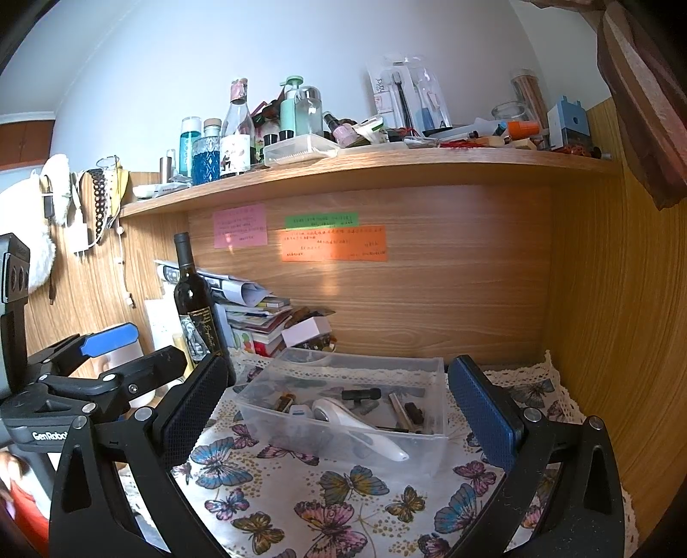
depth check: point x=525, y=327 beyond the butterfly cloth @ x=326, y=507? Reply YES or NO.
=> YES
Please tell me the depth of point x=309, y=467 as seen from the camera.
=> 26.8 cm
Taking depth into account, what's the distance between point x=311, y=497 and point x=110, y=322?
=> 46.3 cm
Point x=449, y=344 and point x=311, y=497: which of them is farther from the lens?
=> point x=449, y=344
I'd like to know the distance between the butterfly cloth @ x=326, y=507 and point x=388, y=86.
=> 58.9 cm
